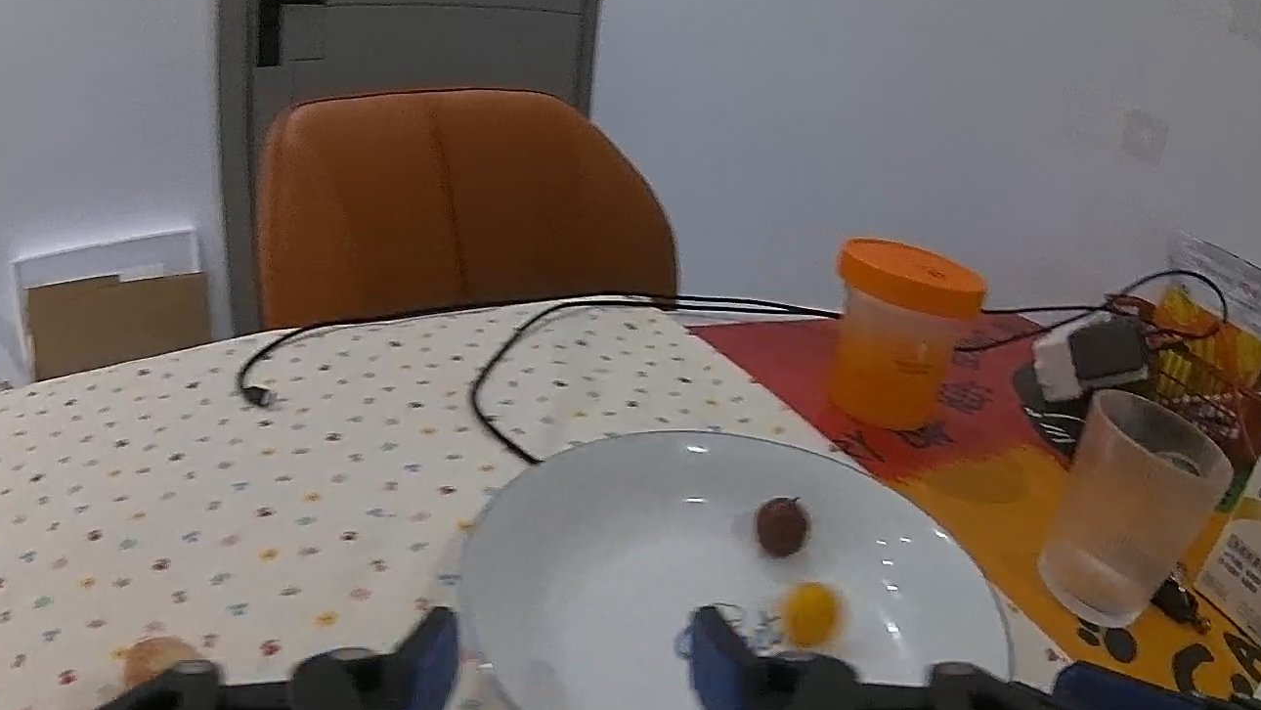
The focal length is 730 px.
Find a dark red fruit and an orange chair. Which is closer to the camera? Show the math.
Dark red fruit: at (782, 524), depth ≈ 30.9 cm
Orange chair: at (459, 209), depth ≈ 70.0 cm
Depths: 30.9 < 70.0
Closer: dark red fruit
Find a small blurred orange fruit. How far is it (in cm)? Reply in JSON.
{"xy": [811, 612], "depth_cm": 26.6}
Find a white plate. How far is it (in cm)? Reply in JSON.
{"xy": [587, 561], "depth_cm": 29.9}
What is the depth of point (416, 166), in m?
0.65
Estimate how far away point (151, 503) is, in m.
0.32
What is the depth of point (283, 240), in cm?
52.1
